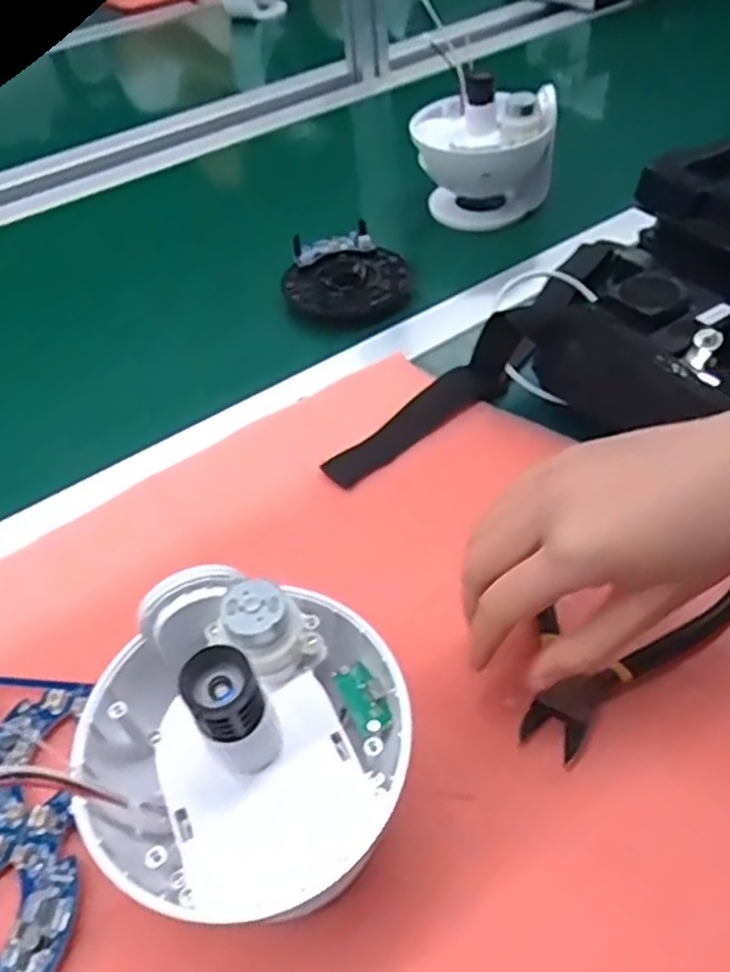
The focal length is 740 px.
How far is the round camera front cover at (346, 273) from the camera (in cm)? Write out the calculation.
Edges: (281, 278), (411, 277)
True size ≈ 10.4 cm
Apparent size = √((411 - 281)² + (278 - 277)²) = 130 px
Depth = focal length × true size / apparent size = 740 × 10.4 / 130 = 59.2 cm
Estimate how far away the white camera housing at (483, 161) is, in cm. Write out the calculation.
Edges: (482, 72), (482, 231)
True size ≈ 14.0 cm
Apparent size = 231 - 72 = 159 px
Depth = focal length × true size / apparent size = 740 × 14.0 / 159 = 65.2 cm
